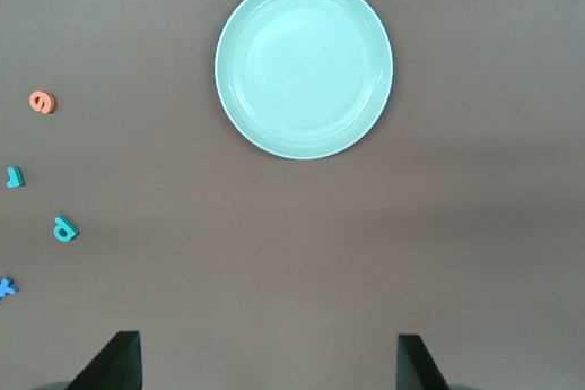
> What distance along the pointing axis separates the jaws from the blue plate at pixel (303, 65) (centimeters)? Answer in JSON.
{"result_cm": 36.0}
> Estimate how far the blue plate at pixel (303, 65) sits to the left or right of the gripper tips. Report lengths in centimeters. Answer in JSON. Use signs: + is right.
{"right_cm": 1.5}
